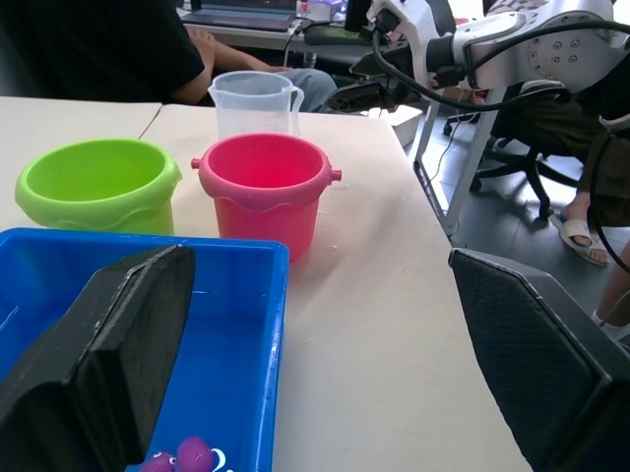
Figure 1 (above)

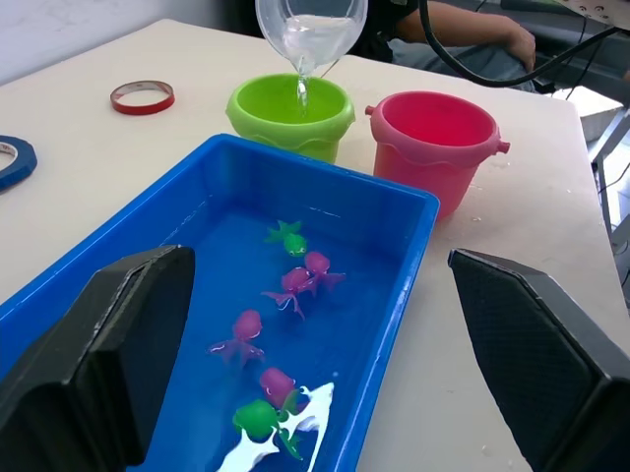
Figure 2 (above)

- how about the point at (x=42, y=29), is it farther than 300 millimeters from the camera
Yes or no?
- Yes.
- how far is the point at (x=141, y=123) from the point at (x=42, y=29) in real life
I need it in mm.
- 271 millimeters
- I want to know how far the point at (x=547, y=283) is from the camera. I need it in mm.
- The depth is 73 millimeters.
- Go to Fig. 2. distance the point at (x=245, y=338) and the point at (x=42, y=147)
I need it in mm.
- Roughly 391 millimeters.
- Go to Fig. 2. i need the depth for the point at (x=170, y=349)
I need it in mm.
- The camera is 80 millimeters from the point at (x=170, y=349).
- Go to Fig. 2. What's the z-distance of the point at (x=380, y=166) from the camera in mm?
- Approximately 383 millimeters.
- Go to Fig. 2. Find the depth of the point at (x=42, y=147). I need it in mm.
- Around 471 millimeters.
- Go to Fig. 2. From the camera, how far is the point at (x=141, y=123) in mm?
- Roughly 528 millimeters from the viewpoint.
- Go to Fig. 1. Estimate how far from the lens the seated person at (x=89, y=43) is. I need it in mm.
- About 851 millimeters.
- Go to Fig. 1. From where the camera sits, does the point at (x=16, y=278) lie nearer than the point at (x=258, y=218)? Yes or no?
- Yes.
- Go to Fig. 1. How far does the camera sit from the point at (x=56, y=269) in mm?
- Its depth is about 288 millimeters.
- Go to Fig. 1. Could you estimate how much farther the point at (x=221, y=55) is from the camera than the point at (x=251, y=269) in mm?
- About 717 millimeters further away.
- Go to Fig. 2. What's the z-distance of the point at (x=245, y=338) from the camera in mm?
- About 265 millimeters.
